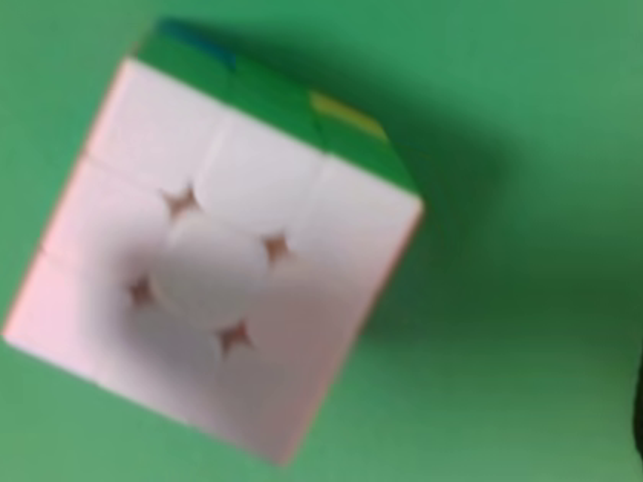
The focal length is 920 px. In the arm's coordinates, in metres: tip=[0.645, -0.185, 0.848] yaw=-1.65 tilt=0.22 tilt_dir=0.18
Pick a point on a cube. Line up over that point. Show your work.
Cube: at (215, 254)
Spot straight below the gripper: (272, 262)
Offset right in the image ≈ -0.009 m
Offset up in the image ≈ 0.001 m
Image right, in the arm's axes = (cos(yaw), sin(yaw)) = (cos(-1.65), sin(-1.65)) = (-0.079, -0.997)
Image up, in the arm's axes = (-sin(yaw), cos(yaw)) = (0.997, -0.079)
Move = offset right · image right + offset up · image up = -0.009 · (-0.079, -0.997) + 0.001 · (0.997, -0.079) = (0.002, 0.009) m
Target = tip + move = (0.645, -0.185) + (0.002, 0.009) = (0.647, -0.176) m
Length of the move = √(0.002² + 0.009²) = 0.009 m
Already lined up (within 0.02 m)? 0.009 < 0.02, so yes
